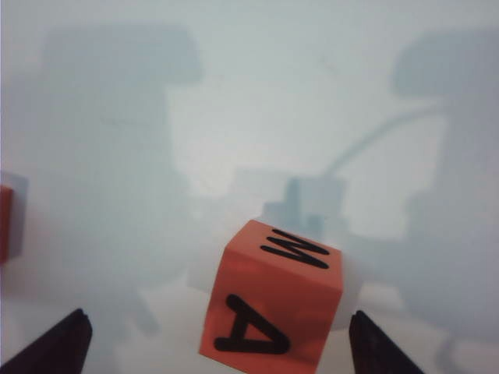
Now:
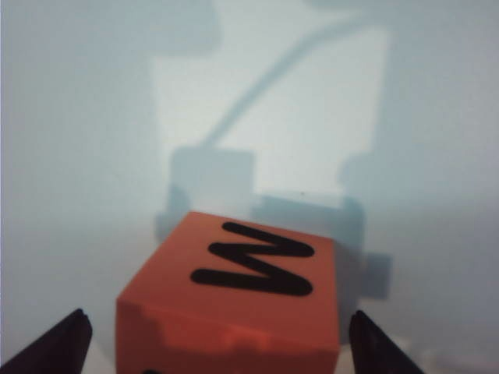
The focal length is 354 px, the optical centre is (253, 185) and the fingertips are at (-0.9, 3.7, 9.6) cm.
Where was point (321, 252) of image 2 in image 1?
[334, 254]
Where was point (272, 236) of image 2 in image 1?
[303, 241]
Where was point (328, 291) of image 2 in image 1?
[336, 269]
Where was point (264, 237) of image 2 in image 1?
[296, 238]
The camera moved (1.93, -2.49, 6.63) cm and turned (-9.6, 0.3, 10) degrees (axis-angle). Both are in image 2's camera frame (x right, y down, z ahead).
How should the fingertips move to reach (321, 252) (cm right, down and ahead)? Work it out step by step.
Same point in image 1: (334, 254)
Lens distortion: small
Corrected for the turn = (334, 254) rotated by (9.6, -0.3, -10) degrees = (336, 179)
Disparity in y = 179 - 252 = -73 px
Pixels from centre = 179 - 185 = -6 px
Depth = (focal length × move down - pixels from centre × move ahead) / disparity = (354 × (-2.49) - (-6) × 6.63) / (-73) = (-881.46 - (-39.78)) / (-73) = -841.68 / (-73) = 11.5 cm
Right of the camera = (x - centre x) × depth / focal length = (321 - 253) × 11.5 / 354 = 2.2 cm
Down from the camera = (y - centre y) × depth / focal length = (252 - 185) × 11.5 / 354 = 2.2 cm
Offset = (right, down, depth) - fingertips = (2.2, 2.2, 11.5) - (-0.9, 3.7, 9.6) = (3.1, -1.5, 1.9) cm
Between the fingers? no
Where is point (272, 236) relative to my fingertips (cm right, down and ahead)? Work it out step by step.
Same point in image 1: (303, 241)
Lens distortion: small
Corrected for the turn = (303, 241) rotated by (9.6, -0.3, -10) degrees = (304, 172)
Disparity in y = 172 - 236 = -64 px
Pixels from centre = 172 - 185 = -13 px
Depth = (focal length × move down - pixels from centre × move ahead) / disparity = (354 × (-2.49) - (-13) × 6.63) / (-64) = (-881.46 - (-86.19)) / (-64) = -795.27 / (-64) = 12.4 cm
Right of the camera = (x - centre x) × depth / focal length = (272 - 253) × 12.4 / 354 = 0.7 cm
Down from the camera = (y - centre y) × depth / focal length = (236 - 185) × 12.4 / 354 = 1.8 cm
Offset = (right, down, depth) - fingertips = (0.7, 1.8, 12.4) - (-0.9, 3.7, 9.6) = (1.6, -1.9, 2.8) cm
Between the fingers? no
